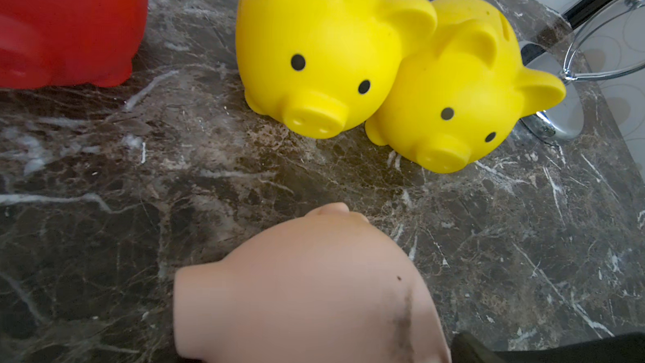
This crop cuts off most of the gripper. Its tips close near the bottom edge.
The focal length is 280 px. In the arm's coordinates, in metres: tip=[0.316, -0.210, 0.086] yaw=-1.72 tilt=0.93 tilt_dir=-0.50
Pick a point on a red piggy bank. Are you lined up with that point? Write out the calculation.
Red piggy bank: at (32, 16)
Where the gripper would land if lowered vertically: (269, 334)
Offset right in the picture ≈ -0.110 m
Offset up in the picture ≈ 0.103 m
Picture right, in the arm's axes = (cos(yaw), sin(yaw)) = (cos(-1.72), sin(-1.72)) = (-0.149, -0.989)
Picture up, in the arm's axes = (-sin(yaw), cos(yaw)) = (0.989, -0.149)
Move = offset right · picture right + offset up · picture up = -0.110 · (-0.149, -0.989) + 0.103 · (0.989, -0.149) = (0.118, 0.093) m
New position = tip + move = (0.316, -0.210) + (0.118, 0.093) = (0.434, -0.117) m
Distance to move = √(0.118² + 0.093²) = 0.150 m
Lined up (within 0.02 m)? 0.150 ≥ 0.02, so no
